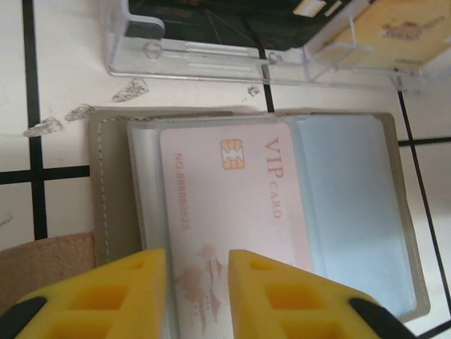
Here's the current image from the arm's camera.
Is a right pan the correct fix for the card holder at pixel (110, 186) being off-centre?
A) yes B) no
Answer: B)
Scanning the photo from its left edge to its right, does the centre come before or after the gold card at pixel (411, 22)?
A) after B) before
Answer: B)
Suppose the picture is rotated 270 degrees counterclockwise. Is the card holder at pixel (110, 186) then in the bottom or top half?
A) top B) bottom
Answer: A)
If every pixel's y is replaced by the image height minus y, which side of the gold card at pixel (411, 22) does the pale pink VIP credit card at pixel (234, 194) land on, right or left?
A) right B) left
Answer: B)
